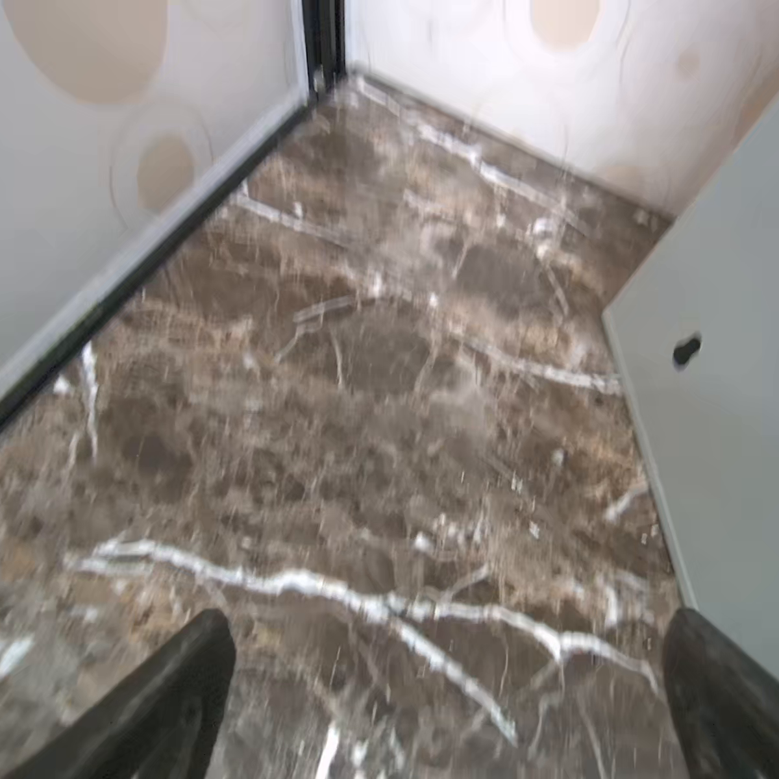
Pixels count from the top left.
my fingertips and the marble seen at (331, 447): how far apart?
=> 7.2 in
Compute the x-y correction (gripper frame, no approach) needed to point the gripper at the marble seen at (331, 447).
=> left by 2.6 in, down by 2.3 in
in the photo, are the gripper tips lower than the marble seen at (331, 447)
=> yes
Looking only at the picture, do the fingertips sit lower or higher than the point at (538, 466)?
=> lower
